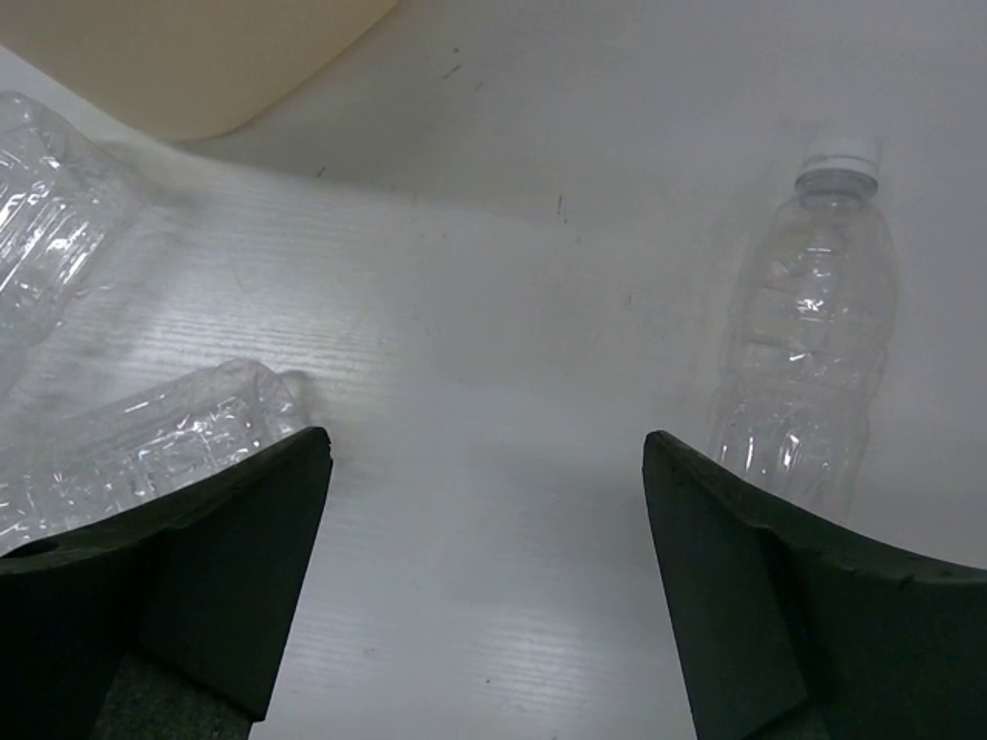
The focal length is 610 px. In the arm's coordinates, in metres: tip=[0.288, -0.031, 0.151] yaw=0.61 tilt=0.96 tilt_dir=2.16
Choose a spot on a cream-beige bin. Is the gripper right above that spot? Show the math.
Cream-beige bin: at (179, 68)
Going straight down, the gripper lands at: (488, 430)
Error right in the picture ≈ -0.121 m
Error up in the picture ≈ 0.141 m
Picture right, in the arm's axes = (cos(yaw), sin(yaw)) = (cos(0.61), sin(0.61)) = (0.820, 0.573)
Picture up, in the arm's axes = (-sin(yaw), cos(yaw)) = (-0.573, 0.820)
Move = error right × picture right + error up × picture up = -0.121 × (0.820, 0.573) + 0.141 × (-0.573, 0.820) = (-0.180, 0.046) m
New position = tip + move = (0.288, -0.031) + (-0.180, 0.046) = (0.108, 0.015) m
Length of the move = √((-0.180)² + 0.046²) = 0.186 m
Lined up (within 0.02 m)? 0.186 ≥ 0.02, so no
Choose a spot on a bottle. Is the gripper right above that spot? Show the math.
Bottle: at (818, 289)
Going straight down, the gripper lands at: (488, 430)
Error right in the picture ≈ 0.159 m
Error up in the picture ≈ 0.069 m
Picture right, in the arm's axes = (cos(yaw), sin(yaw)) = (cos(0.61), sin(0.61)) = (0.820, 0.573)
Picture up, in the arm's axes = (-sin(yaw), cos(yaw)) = (-0.573, 0.820)
Move = error right × picture right + error up × picture up = 0.159 × (0.820, 0.573) + 0.069 × (-0.573, 0.820) = (0.091, 0.148) m
New position = tip + move = (0.288, -0.031) + (0.091, 0.148) = (0.379, 0.117) m
Length of the move = √(0.091² + 0.148²) = 0.174 m
Lined up (within 0.02 m)? 0.174 ≥ 0.02, so no
